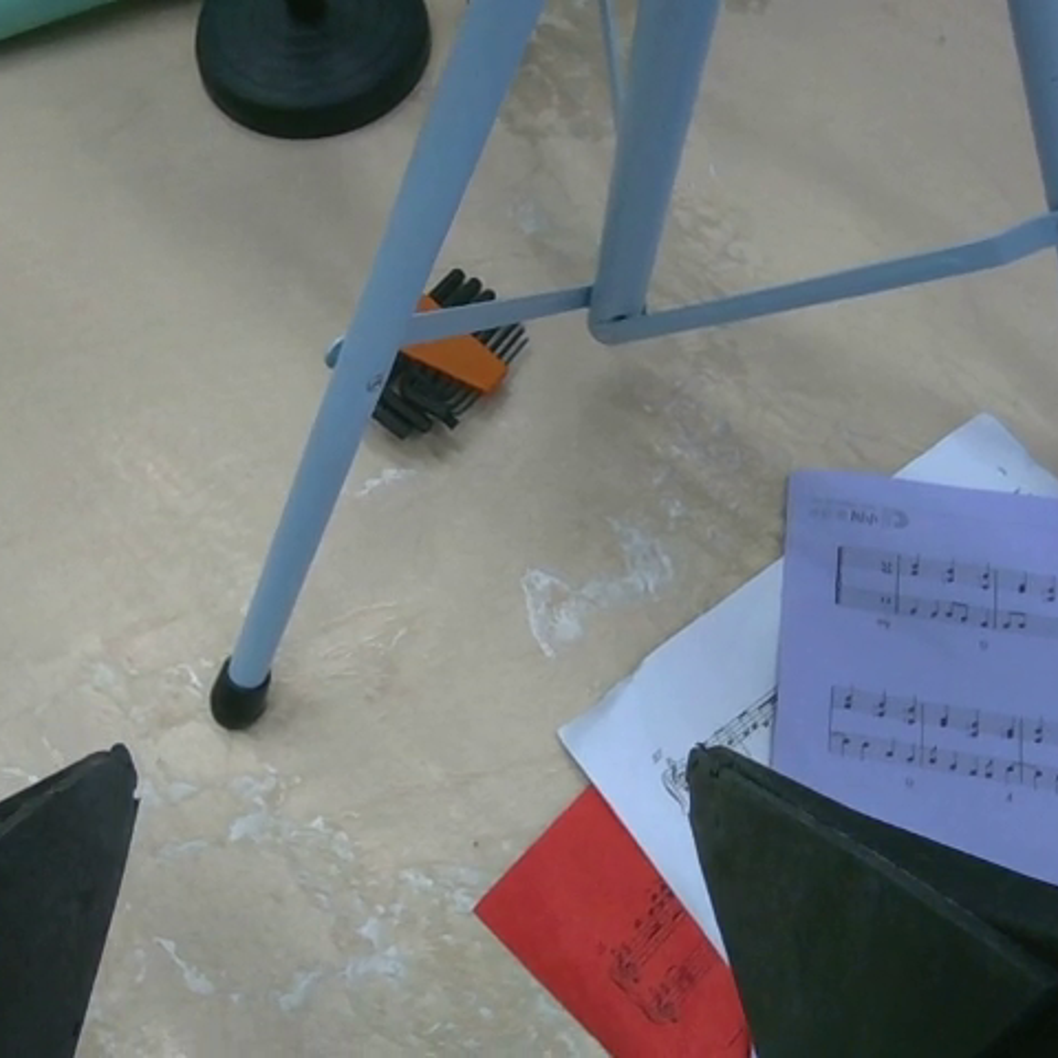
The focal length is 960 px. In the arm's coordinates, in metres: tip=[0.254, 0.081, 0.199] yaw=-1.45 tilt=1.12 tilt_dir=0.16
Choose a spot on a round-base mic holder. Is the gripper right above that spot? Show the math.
Round-base mic holder: at (314, 65)
Spot straight below the gripper: (454, 857)
Error right in the image ≈ -0.054 m
Error up in the image ≈ 0.336 m
Image right, in the arm's axes = (cos(yaw), sin(yaw)) = (cos(-1.45), sin(-1.45)) = (0.121, -0.993)
Image up, in the arm's axes = (-sin(yaw), cos(yaw)) = (0.993, 0.121)
Move = error right · image right + error up · image up = -0.054 · (0.121, -0.993) + 0.336 · (0.993, 0.121) = (0.327, 0.094) m
Target = tip + move = (0.254, 0.081) + (0.327, 0.094) = (0.581, 0.175) m
Length of the move = √(0.327² + 0.094²) = 0.340 m
Lined up (within 0.02 m)? 0.340 ≥ 0.02, so no
